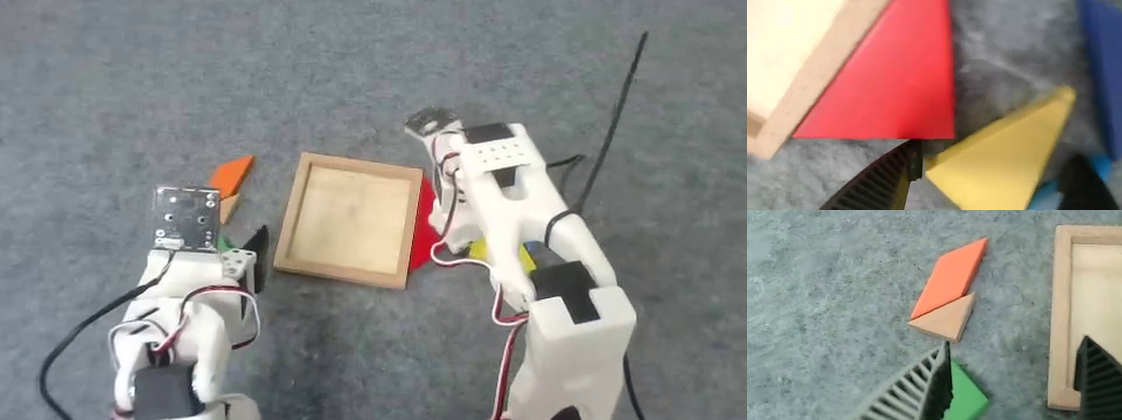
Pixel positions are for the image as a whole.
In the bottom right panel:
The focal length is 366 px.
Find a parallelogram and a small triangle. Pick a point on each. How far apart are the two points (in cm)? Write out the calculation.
Parallelogram: pixel (950, 276), depth ~ 23.0 cm
Small triangle: pixel (946, 320), depth ~ 21.9 cm
Gap in the image plane ~ 2.7 cm
Depth gap = 23.0 - 21.9 = 1.1 cm
Total distance = sqrt(gap in the image plane**2 + depth gap**2) = sqrt(2.7**2 + 1.1**2) = 2.9 cm
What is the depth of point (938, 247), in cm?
24.9
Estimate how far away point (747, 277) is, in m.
0.260
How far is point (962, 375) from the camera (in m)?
0.203
